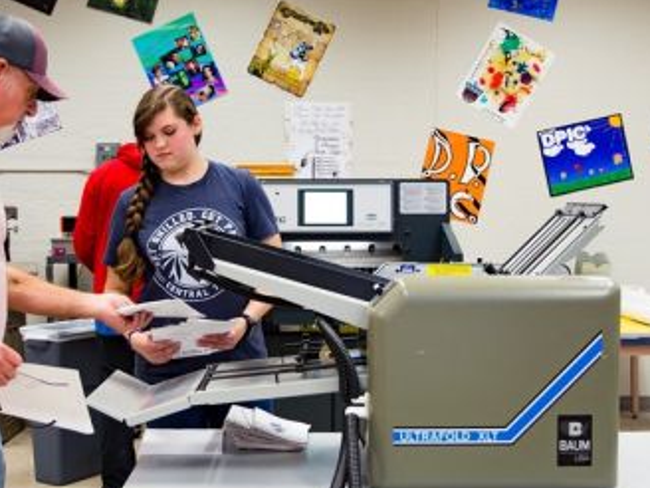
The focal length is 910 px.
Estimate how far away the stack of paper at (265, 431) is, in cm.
162.4
